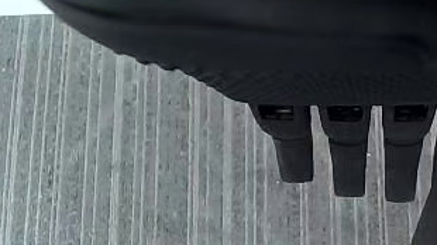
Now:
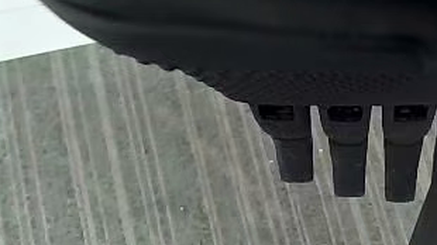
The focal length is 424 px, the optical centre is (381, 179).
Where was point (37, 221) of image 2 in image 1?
[150, 166]
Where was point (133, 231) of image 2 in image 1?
[231, 194]
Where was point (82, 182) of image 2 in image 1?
[195, 138]
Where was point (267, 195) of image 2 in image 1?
hidden
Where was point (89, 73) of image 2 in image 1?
hidden
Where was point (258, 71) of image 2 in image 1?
on the gripper
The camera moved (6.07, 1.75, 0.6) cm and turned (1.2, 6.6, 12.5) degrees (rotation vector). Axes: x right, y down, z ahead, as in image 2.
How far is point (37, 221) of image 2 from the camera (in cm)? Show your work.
Same point in image 1: (150, 166)
Lens distortion: small
With the camera's turn undone = (150, 166) rotated by (-1.2, -6.6, -12.5) degrees = (86, 234)
Shift in x = 86 - 37 = 49 px
Pixels from centre = 86 - 381 = -295 px
Depth = (focal length · move right - pixels from centre · move ahead) / shift = (424 · 6.07 - (-295) · 0.6) / 49 = (2573.68 - (-177)) / 49 = 2750.68 / 49 = 56.1 cm
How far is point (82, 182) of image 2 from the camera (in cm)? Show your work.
Same point in image 1: (195, 138)
Lens distortion: small
With the camera's turn undone = (195, 138) rotated by (-1.2, -6.6, -12.5) degrees = (130, 194)
Shift in x = 130 - 82 = 48 px
Pixels from centre = 130 - 381 = -251 px
Depth = (focal length · move right - pixels from centre · move ahead) / shift = (424 · 6.07 - (-251) · 0.6) / 48 = (2573.68 - (-150.6)) / 48 = 2724.28 / 48 = 56.8 cm
